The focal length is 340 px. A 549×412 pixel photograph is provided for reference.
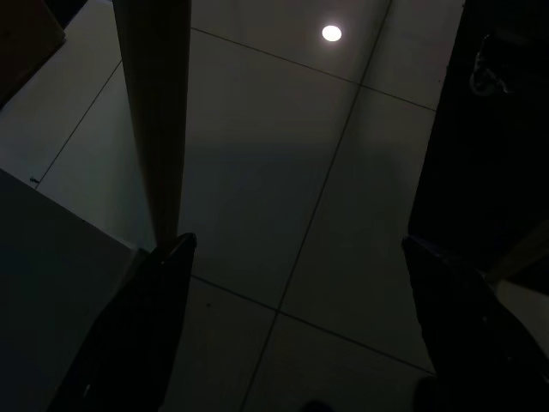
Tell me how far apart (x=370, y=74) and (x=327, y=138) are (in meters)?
0.242

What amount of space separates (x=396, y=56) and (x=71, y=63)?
2.959ft

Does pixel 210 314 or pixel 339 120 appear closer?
pixel 210 314

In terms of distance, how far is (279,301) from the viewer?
2.371 ft

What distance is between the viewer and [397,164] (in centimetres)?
84.7

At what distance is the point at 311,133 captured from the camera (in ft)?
2.868

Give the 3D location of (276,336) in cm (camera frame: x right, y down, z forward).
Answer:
(0.6, 26.3, 69.5)

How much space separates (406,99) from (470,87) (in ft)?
0.610

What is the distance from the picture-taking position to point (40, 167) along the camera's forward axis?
2.711 feet

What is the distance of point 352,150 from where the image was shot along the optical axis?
85.9cm

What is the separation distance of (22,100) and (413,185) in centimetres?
102.0

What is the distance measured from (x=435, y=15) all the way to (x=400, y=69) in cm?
24.5

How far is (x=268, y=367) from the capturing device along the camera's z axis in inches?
26.51

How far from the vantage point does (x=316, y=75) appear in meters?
0.935

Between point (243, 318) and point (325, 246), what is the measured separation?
236 mm

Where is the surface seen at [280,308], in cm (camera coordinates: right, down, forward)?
(1.5, 21.4, 71.8)

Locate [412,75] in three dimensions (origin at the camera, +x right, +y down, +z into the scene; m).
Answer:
(0.382, -0.362, 0.941)

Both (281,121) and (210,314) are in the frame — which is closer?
(210,314)

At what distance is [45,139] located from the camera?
852 mm

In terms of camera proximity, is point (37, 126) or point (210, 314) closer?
point (210, 314)

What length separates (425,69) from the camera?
3.111ft
